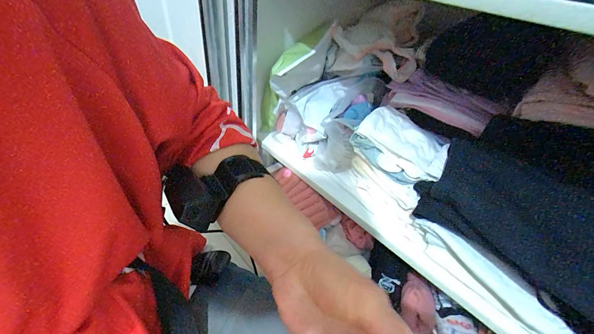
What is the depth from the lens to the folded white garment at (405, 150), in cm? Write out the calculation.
Edges: (361, 122), (441, 175)
True size parallel to the image plane ≈ 18.3 cm
Size in pixels = √((441 − 361)² + (175 − 122)²) = 96 px
Focal length ≈ 270 px
Distance = focal length × true size ÷ size in pixels = 270 × 18.3 ÷ 96 = 51.5 cm
